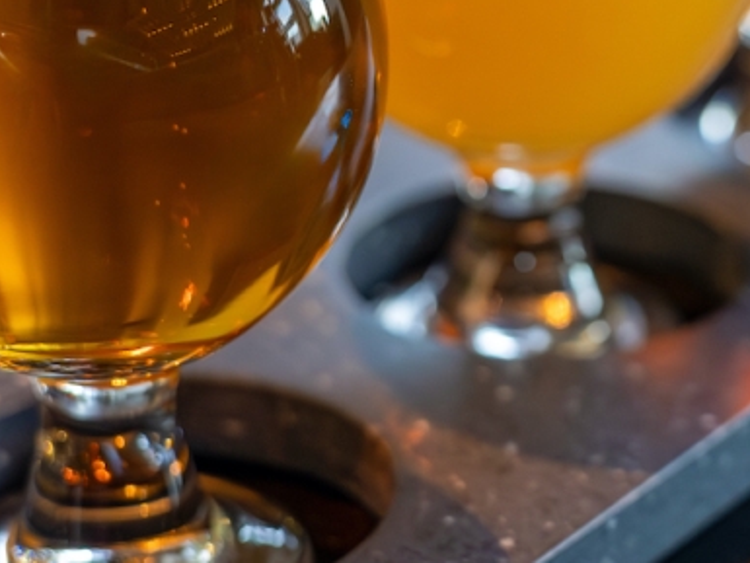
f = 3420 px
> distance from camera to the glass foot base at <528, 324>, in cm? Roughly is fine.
Roughly 50 centimeters from the viewpoint.
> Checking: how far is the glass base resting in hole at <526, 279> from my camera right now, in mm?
502 millimeters or so.
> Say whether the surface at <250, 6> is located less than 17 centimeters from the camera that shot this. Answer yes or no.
No.
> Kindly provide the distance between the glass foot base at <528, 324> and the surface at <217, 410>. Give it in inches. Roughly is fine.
The distance is about 2 inches.
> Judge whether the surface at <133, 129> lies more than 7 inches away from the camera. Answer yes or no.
Yes.
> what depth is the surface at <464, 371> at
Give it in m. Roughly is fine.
Estimated at 0.48 meters.
